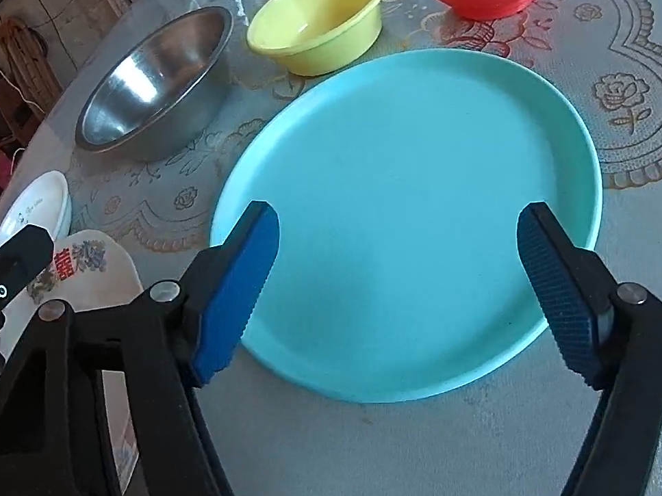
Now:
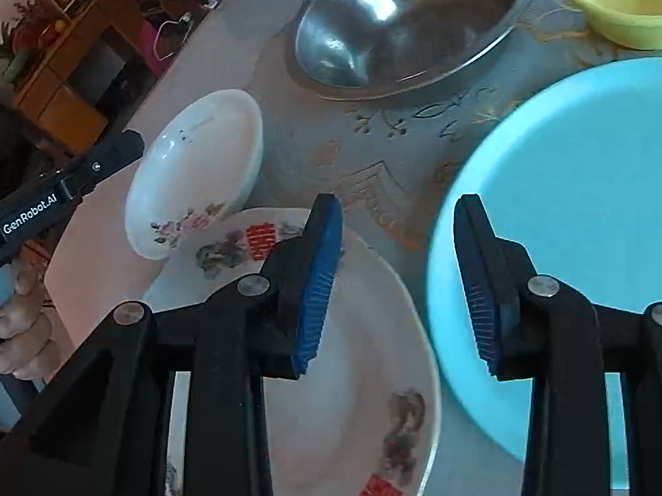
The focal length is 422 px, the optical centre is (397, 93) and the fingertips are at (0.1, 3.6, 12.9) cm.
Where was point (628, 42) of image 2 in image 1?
[306, 70]
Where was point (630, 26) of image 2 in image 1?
[295, 54]
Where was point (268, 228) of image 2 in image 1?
[65, 252]
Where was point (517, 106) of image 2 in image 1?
[249, 139]
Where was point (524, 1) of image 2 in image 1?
[212, 60]
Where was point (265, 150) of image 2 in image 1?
[73, 212]
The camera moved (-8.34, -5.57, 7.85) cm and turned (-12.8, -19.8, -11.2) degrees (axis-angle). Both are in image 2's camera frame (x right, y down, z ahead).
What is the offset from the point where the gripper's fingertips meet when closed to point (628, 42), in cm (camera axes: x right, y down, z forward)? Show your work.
Same point in image 1: (306, 70)
Lens distortion: too large to triangulate
Depth ≈ 21.4 cm
Right of the camera ≈ 13.2 cm
Down from the camera ≈ -2.9 cm
From the fingertips = (right, down, depth) − fingertips = (13.2, -2.9, 21.4) − (0.1, 3.6, 12.9) = (13.1, -6.5, 8.5) cm
Would closing now pinch that exact spot? no
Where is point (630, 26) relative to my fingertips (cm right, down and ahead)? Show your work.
Same point in image 1: (295, 54)
Lens distortion: too large to triangulate
Depth ≈ 19.0 cm
Right of the camera ≈ 11.9 cm
Down from the camera ≈ -3.4 cm
From the fingertips = (right, down, depth) − fingertips = (11.9, -3.4, 19.0) − (0.1, 3.6, 12.9) = (11.8, -7.0, 6.1) cm
Would closing now pinch that exact spot? no
